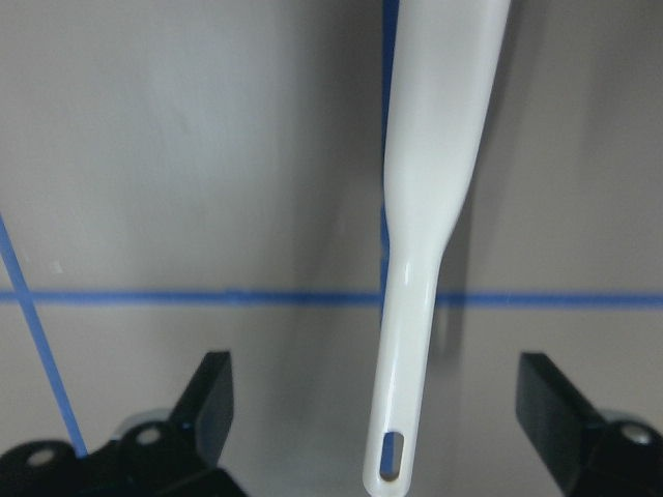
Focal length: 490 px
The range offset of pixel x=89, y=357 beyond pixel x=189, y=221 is 5 cm.
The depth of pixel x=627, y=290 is 28 cm.
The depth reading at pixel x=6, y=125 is 27 cm.
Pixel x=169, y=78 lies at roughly 25 cm from the camera.
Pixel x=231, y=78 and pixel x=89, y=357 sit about 22 cm from each other.
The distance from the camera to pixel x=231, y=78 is 25 cm.
